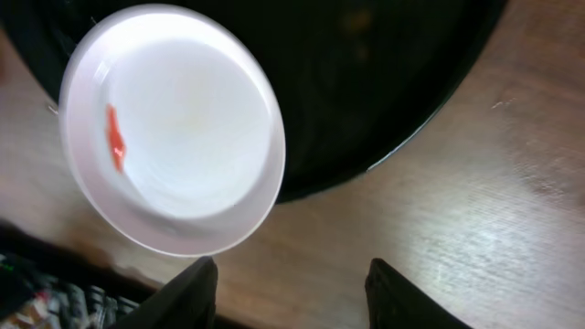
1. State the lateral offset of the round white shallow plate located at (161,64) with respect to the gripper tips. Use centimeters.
Left 10.1cm
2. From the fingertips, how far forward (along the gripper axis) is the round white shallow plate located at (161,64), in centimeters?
16.8cm
